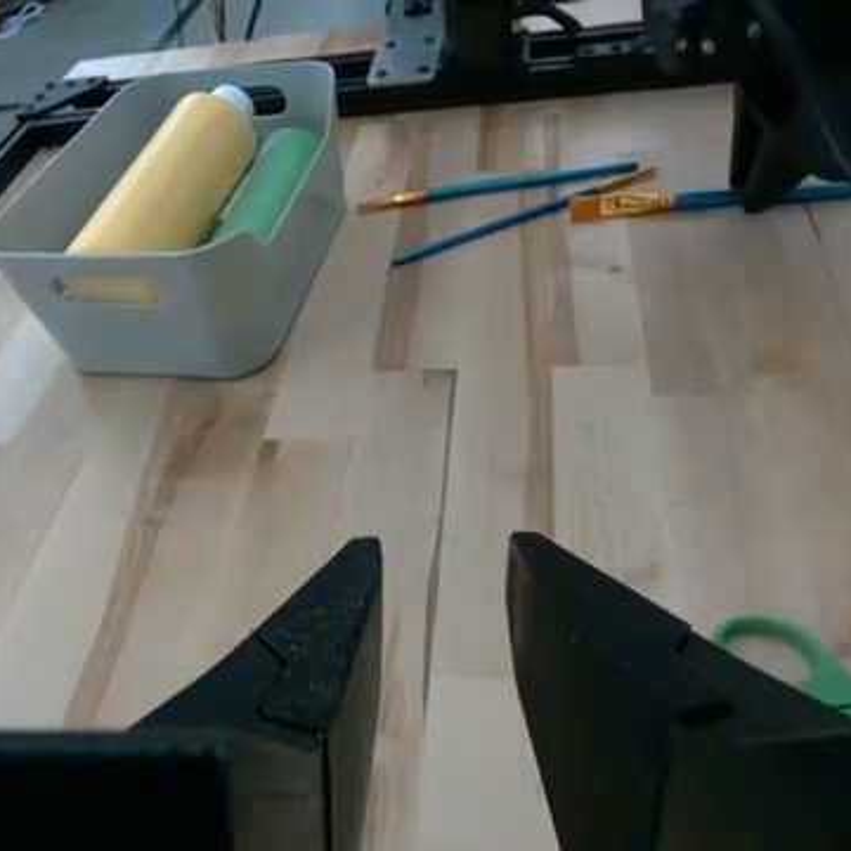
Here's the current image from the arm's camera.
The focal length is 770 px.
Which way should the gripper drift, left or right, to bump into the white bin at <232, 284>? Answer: left
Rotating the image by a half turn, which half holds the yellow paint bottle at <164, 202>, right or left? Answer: right
